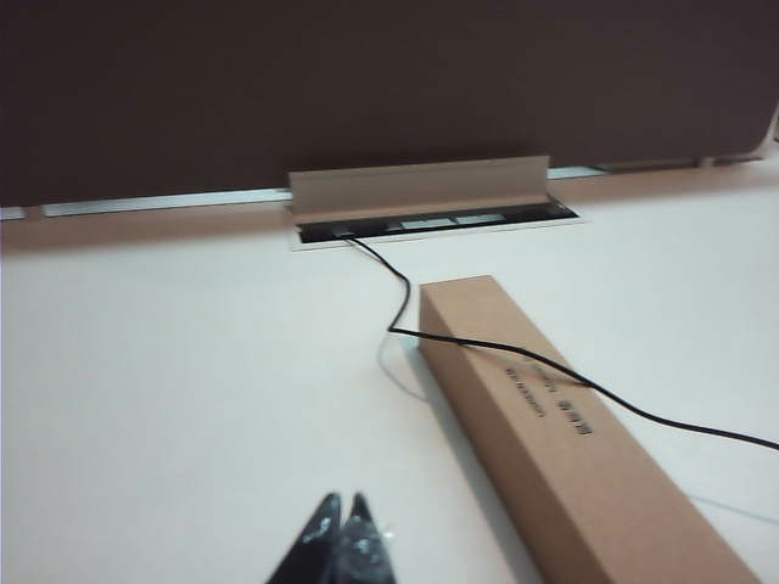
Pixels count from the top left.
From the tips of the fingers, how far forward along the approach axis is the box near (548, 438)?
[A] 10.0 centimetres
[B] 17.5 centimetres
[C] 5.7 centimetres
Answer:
B
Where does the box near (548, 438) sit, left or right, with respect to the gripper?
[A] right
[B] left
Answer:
A
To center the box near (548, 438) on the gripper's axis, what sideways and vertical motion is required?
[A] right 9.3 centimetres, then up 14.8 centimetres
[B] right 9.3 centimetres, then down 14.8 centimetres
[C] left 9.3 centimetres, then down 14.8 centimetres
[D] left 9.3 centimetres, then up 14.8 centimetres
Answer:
B
